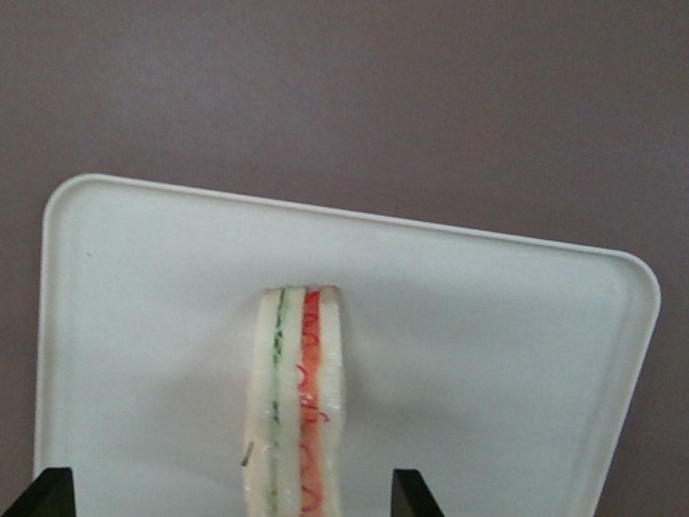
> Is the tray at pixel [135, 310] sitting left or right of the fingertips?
left
